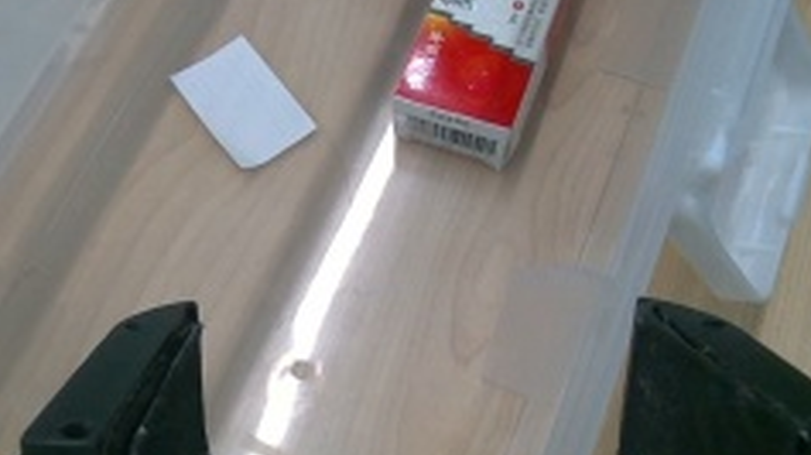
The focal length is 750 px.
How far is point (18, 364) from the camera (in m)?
0.247
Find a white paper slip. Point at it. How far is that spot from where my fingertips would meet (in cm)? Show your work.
Where the fingertips would meet: at (402, 360), depth ≈ 11.4 cm
White paper slip: at (254, 118), depth ≈ 26.8 cm
Forward = object depth - fingertip depth = 26.8 - 11.4 = 15.4 cm
Right of the fingertips ≈ -4.0 cm
Down from the fingertips ≈ -7.7 cm
Straight-line distance = sqrt(forward^2 + right^2 + down^2) = sqrt(15.4^2 + (-4.0)^2 + (-7.7)^2) = 17.7 cm
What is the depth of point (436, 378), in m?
0.232
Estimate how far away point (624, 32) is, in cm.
26.8
